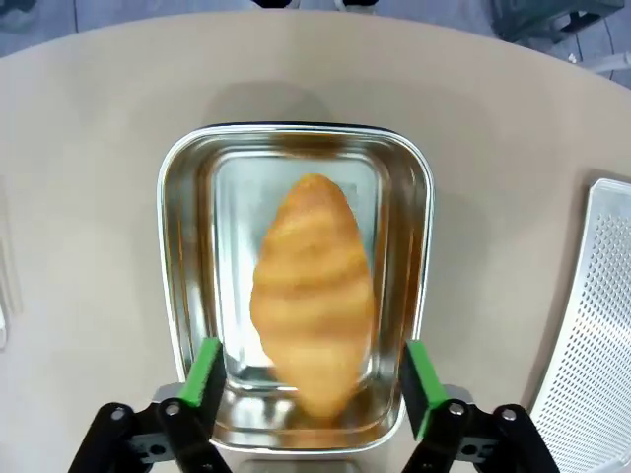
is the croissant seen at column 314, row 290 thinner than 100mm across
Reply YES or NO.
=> YES.
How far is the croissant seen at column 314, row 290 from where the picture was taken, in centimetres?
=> Maybe 17.4cm.
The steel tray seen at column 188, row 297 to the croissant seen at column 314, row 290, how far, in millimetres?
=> 71mm
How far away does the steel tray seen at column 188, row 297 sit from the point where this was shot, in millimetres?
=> About 187mm from the camera.
